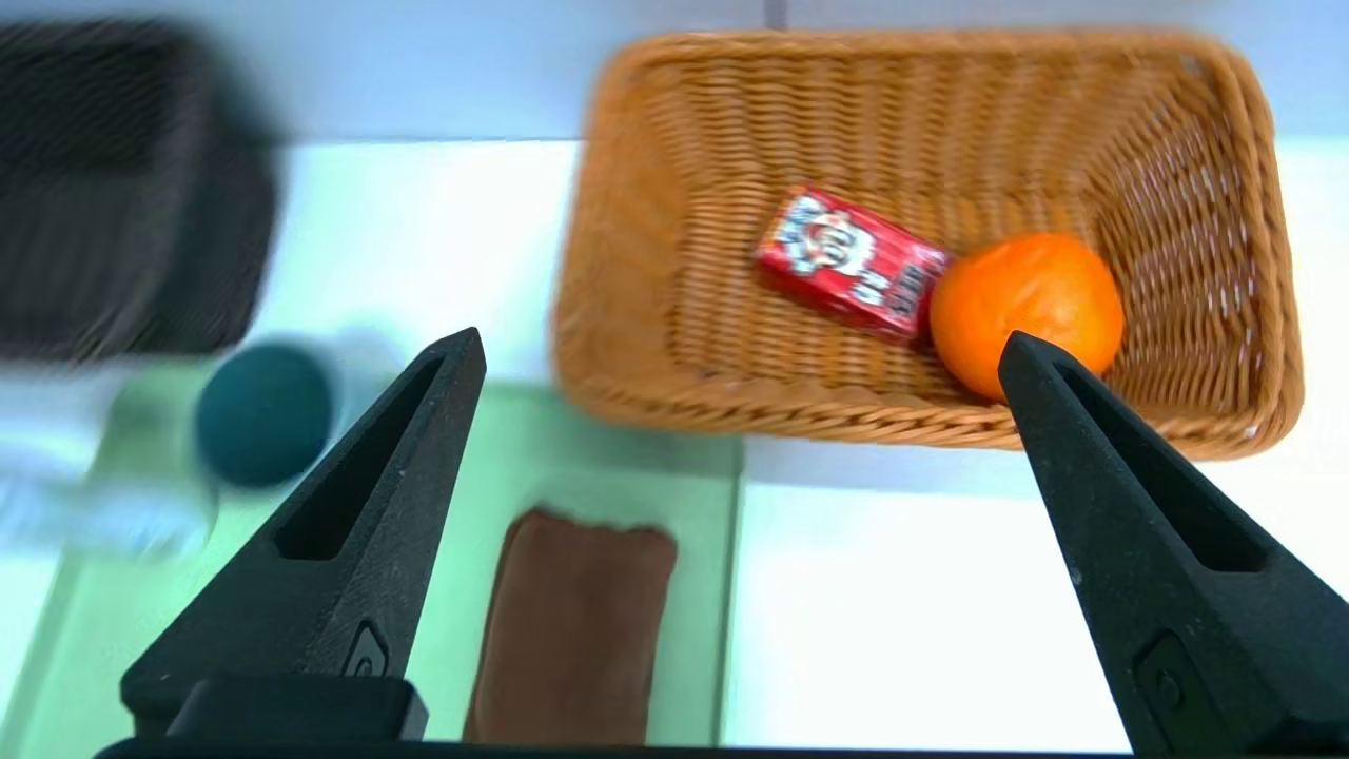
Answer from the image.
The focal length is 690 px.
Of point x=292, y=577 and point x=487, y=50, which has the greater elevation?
Point x=292, y=577

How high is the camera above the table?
Roughly 35.9 cm

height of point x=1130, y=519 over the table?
Roughly 27.1 cm

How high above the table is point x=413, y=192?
Roughly 0.0 cm

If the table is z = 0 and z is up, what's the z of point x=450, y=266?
Roughly 0.0 cm

